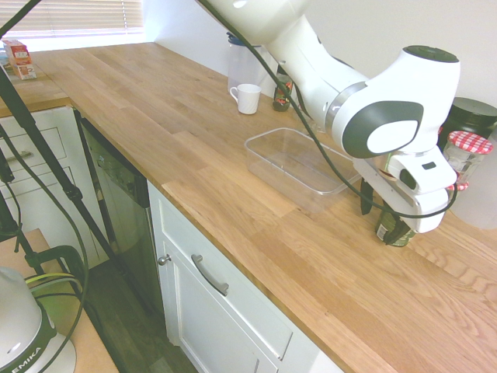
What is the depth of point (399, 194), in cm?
49.6
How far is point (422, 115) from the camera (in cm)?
37.9
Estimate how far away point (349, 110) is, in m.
0.380
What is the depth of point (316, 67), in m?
0.436
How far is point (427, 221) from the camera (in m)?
0.454
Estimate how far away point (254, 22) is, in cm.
26.3
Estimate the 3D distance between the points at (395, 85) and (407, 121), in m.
0.047
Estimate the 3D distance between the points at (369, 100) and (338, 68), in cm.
9.6
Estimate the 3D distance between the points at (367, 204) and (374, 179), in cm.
8.6
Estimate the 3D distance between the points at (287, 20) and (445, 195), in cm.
34.5
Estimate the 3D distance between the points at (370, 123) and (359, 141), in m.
0.027
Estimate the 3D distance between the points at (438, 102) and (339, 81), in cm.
12.6
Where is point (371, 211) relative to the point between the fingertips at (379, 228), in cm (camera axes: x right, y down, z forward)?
-0.4, -3.1, 2.8
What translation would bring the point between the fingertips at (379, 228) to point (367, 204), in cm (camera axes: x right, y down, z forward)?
-2.0, -4.6, 0.8
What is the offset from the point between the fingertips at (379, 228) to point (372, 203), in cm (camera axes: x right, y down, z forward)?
-1.0, -5.0, 1.0
